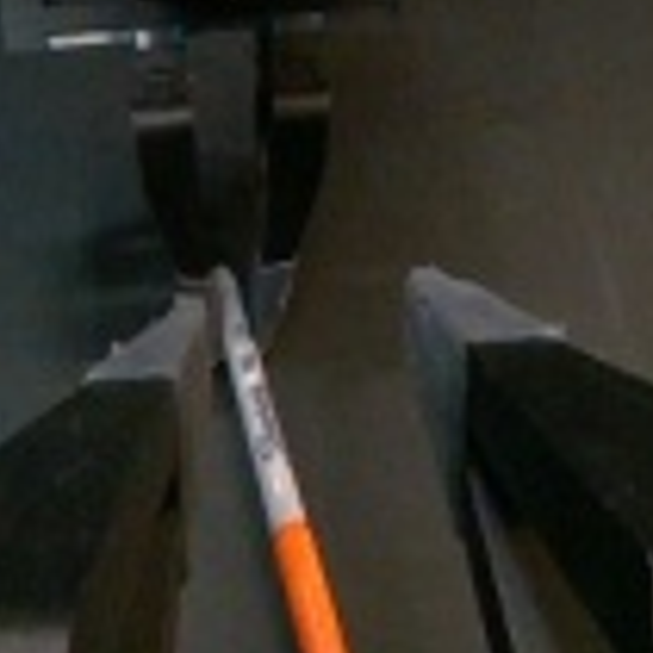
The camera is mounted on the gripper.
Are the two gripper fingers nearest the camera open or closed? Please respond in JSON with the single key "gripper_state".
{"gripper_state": "open"}
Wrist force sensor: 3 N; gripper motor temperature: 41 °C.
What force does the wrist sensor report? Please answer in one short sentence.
The wrist sensor reports a force of 3 N.
The spot at pixel <320, 475> is how far from the camera in inches?
About 14.4 inches.
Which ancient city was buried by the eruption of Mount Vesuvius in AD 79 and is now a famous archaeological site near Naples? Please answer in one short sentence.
The city was Pompeii.
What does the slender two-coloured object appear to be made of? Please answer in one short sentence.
It appears to be made of plastic.
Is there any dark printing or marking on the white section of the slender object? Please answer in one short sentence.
Yes, there are dark markings on its white section.
Need depth of the pen at <270, 500> from the camera. Use inches.
About 13.5 inches.
Estimate depth: the spot at pixel <463, 618>. Use inches.
About 13.7 inches.
